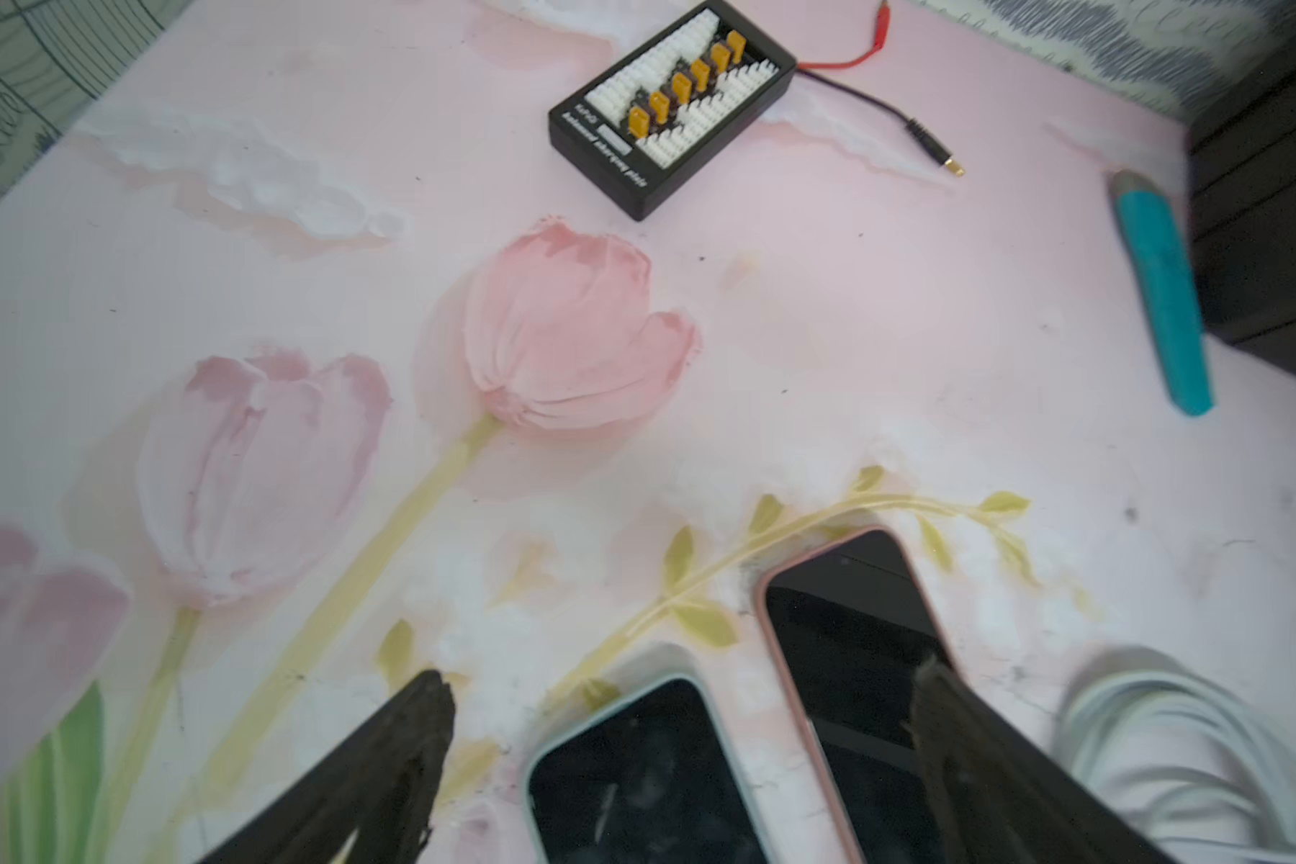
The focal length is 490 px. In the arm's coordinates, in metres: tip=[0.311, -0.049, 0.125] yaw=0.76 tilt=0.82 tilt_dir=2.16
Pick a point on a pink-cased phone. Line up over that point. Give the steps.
Pink-cased phone: at (760, 592)
Going straight down, the gripper lands at: (634, 646)
Gap right in the image ~ 0.055 m
Gap up in the image ~ 0.020 m
Image right, in the arm's axes = (cos(yaw), sin(yaw)) = (cos(0.76), sin(0.76)) = (0.725, 0.689)
Image up, in the arm's axes = (-sin(yaw), cos(yaw)) = (-0.689, 0.725)
Move = gap right * image right + gap up * image up = 0.055 * (0.725, 0.689) + 0.020 * (-0.689, 0.725) = (0.026, 0.052) m
New position = tip + move = (0.311, -0.049) + (0.026, 0.052) = (0.337, 0.003) m
Distance to move = sqrt(0.026**2 + 0.052**2) = 0.058 m
Already lined up (within 0.02 m)? 0.058 >= 0.02, so no
